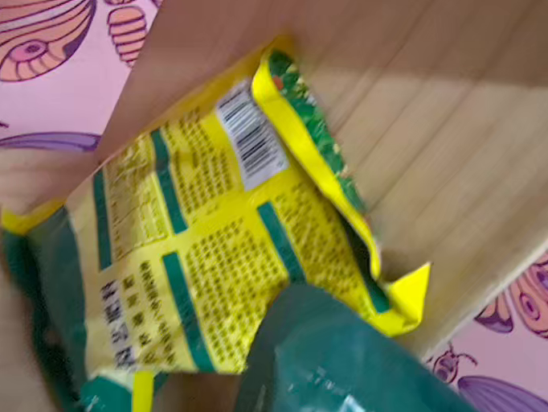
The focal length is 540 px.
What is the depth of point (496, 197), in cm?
15.9
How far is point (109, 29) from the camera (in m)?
0.46
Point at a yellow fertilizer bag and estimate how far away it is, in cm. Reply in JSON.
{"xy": [222, 211], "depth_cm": 19.1}
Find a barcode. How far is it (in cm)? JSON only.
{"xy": [254, 140], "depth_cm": 19.2}
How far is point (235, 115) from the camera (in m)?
0.20
